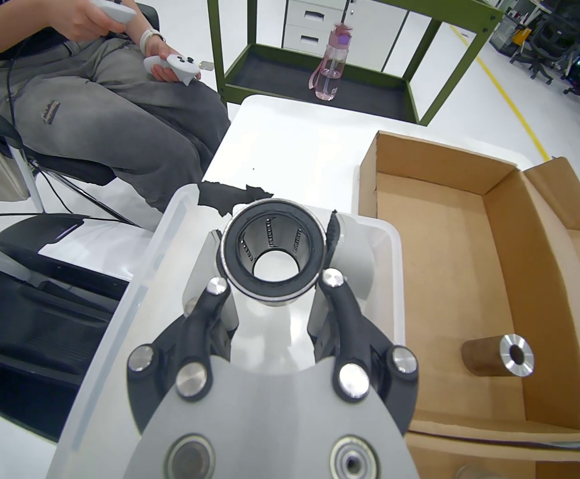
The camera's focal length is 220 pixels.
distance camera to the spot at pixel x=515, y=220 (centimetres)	27
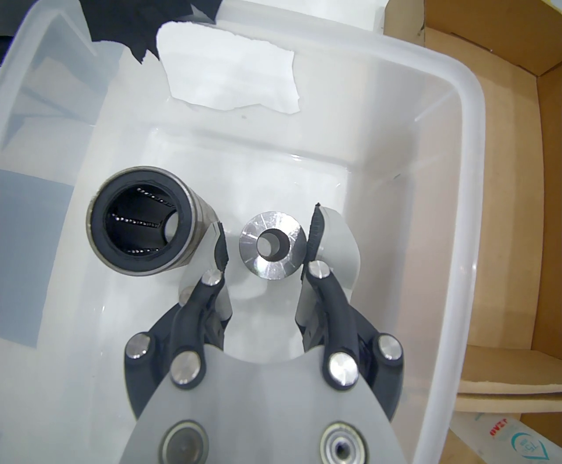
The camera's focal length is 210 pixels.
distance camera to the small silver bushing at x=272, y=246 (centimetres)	12
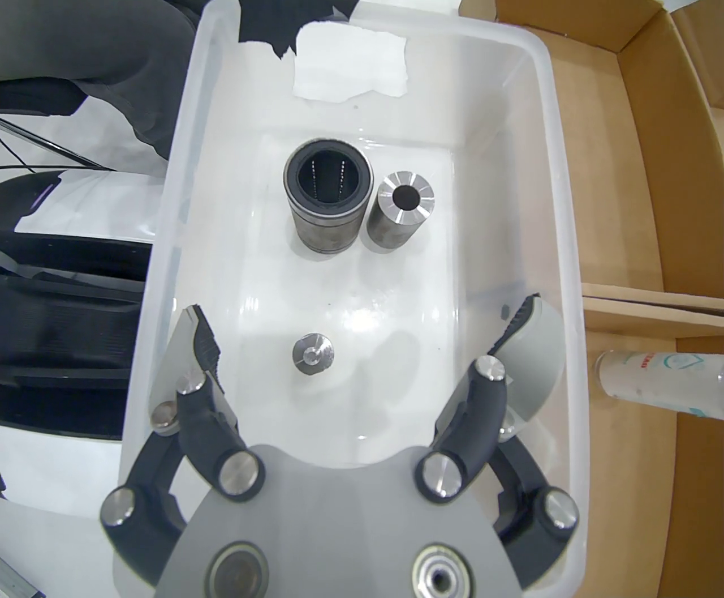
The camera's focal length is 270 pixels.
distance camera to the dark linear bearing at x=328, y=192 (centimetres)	19
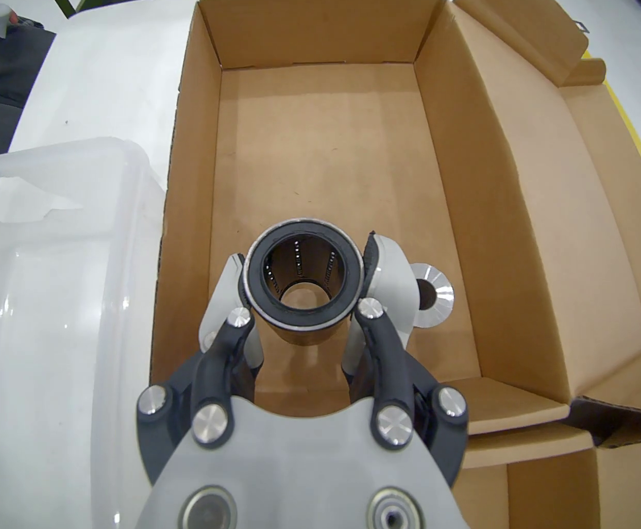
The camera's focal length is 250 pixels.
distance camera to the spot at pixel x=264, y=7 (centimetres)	19
